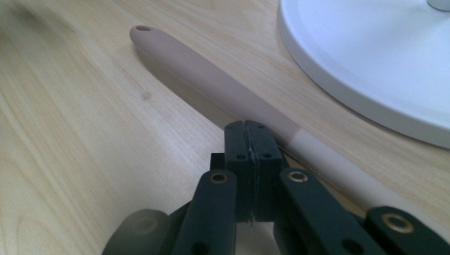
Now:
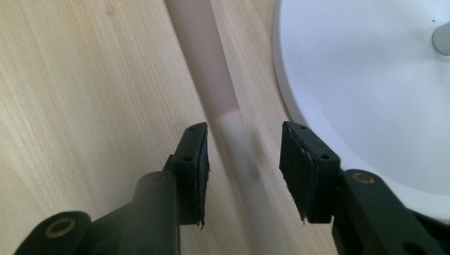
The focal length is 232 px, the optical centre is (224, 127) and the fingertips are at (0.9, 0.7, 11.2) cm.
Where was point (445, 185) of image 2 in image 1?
out of view
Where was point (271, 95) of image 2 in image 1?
[326, 103]
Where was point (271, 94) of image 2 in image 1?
[325, 102]
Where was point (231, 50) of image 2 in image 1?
[267, 84]
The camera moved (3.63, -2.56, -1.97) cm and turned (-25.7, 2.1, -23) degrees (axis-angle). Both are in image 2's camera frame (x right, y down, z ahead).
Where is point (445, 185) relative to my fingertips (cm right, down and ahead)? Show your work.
Match in image 1: out of view, so can't triangulate
Estimated depth ~ 13.1 cm
Right of the camera = (x - centre x) * depth / focal length = (445 - 224) * 13.1 / 232 = 12.5 cm
Down from the camera = (y - centre y) * depth / focal length = (185 - 127) * 13.1 / 232 = 3.3 cm
Offset = (right, down, depth) - fingertips = (12.5, 3.3, 13.1) - (0.9, 0.7, 11.2) = (11.6, 2.6, 1.9) cm
Between the fingers? no
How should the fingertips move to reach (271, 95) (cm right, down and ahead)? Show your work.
Match in image 1: (326, 103)
Lens distortion: small
Corrected for the turn = (326, 103) rotated by (25.7, -2.1, 23) degrees = (351, 38)
Shift in x = 351 - 271 = 80 px
Pixels from centre = 351 - 224 = 127 px
Depth = (focal length * move right - pixels from centre * move ahead) / shift = (232 * 3.63 - 127 * (-1.97)) / 80 = (842.16 - (-250.19)) / 80 = 1092.35 / 80 = 13.7 cm
Right of the camera = (x - centre x) * depth / focal length = (271 - 224) * 13.7 / 232 = 2.8 cm
Down from the camera = (y - centre y) * depth / focal length = (95 - 127) * 13.7 / 232 = -1.9 cm
Offset = (right, down, depth) - fingertips = (2.8, -1.9, 13.7) - (0.9, 0.7, 11.2) = (1.9, -2.6, 2.5) cm
Between the fingers? no
